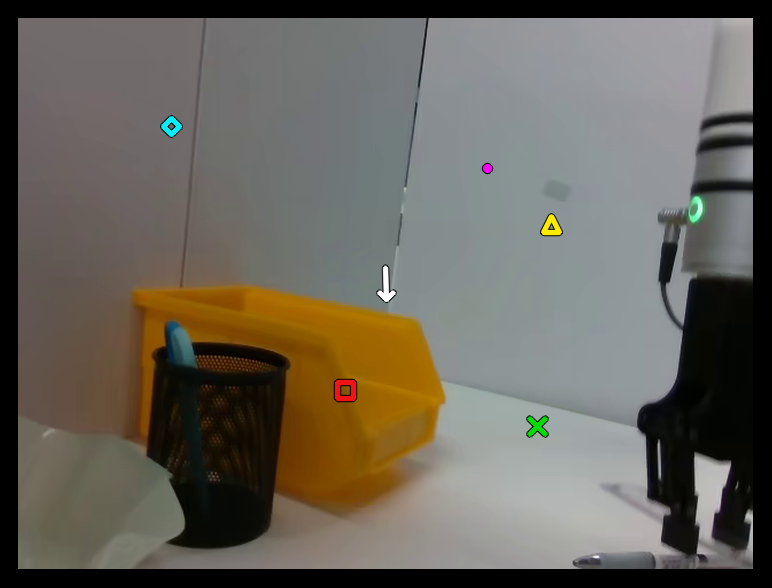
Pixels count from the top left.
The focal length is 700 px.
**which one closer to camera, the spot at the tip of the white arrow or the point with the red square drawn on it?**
point with the red square drawn on it

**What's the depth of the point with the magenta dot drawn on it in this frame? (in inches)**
35.3

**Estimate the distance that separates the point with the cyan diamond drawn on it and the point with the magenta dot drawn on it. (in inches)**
18.1

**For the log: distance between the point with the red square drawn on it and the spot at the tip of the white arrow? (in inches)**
19.2

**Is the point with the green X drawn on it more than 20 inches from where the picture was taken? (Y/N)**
Y.

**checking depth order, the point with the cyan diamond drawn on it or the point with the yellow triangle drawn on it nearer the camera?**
point with the cyan diamond drawn on it

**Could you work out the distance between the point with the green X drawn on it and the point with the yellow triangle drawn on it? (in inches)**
10.1

